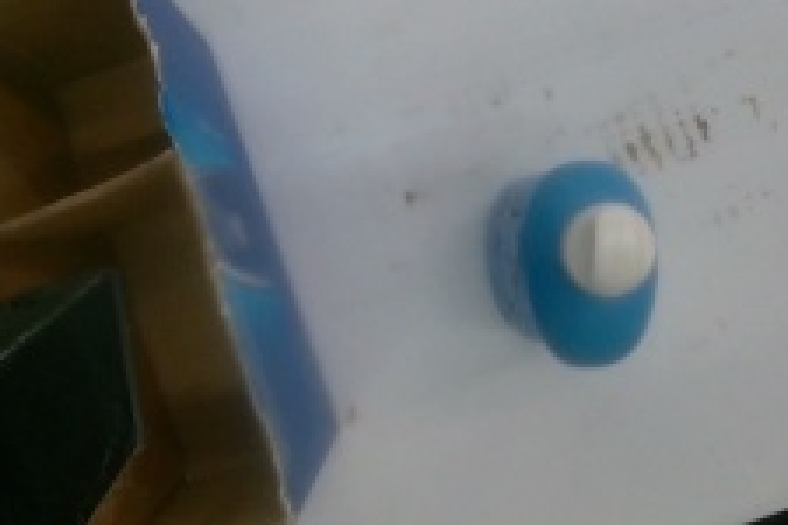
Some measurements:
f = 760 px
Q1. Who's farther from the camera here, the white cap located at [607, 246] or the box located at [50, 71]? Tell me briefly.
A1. The box, I'd say.

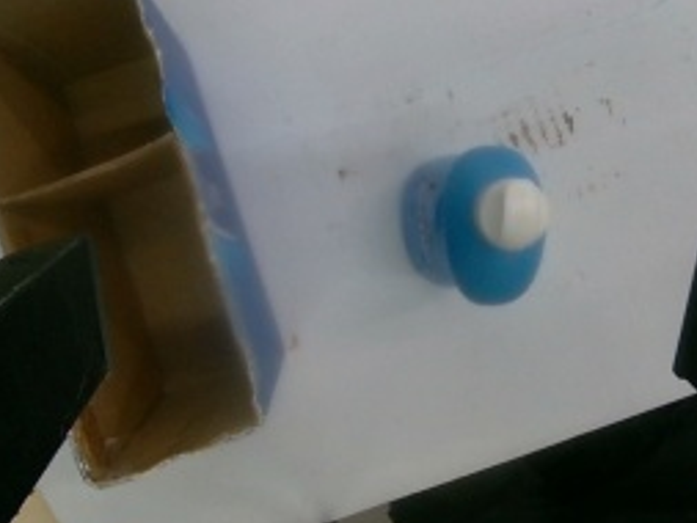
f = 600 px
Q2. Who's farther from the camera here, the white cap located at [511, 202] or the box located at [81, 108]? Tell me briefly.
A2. The box, I'd say.

